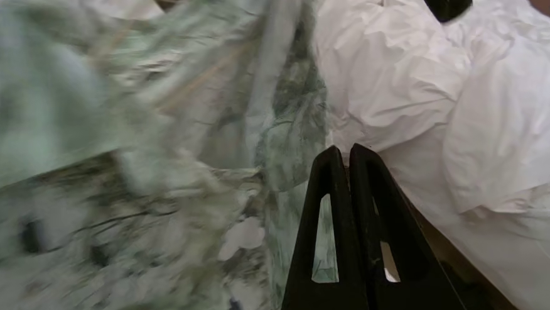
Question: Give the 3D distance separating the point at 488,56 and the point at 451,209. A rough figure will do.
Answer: 37 centimetres.

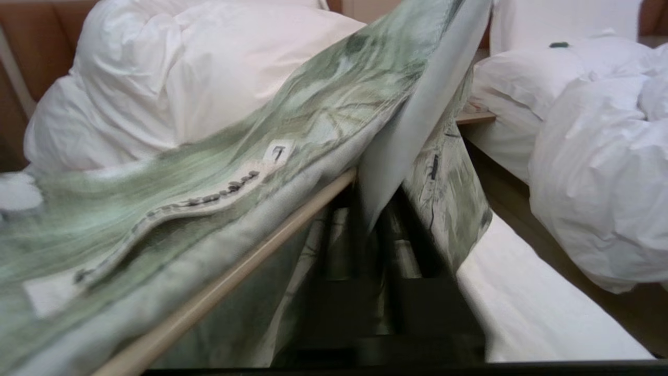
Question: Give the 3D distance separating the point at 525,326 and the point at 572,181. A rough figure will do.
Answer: 58 centimetres.

